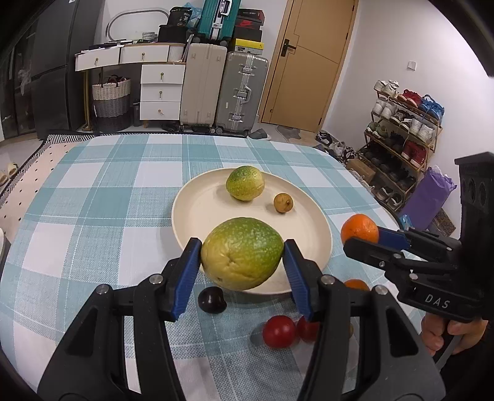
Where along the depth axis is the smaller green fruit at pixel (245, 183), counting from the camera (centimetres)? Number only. 26.2
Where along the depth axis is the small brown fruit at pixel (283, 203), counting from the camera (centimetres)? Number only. 27.1
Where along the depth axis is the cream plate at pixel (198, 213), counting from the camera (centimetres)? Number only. 24.8
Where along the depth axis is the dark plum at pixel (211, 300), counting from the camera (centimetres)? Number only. 15.0
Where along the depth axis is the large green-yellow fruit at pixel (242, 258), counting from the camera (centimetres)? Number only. 9.9
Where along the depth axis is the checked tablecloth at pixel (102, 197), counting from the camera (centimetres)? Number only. 22.4
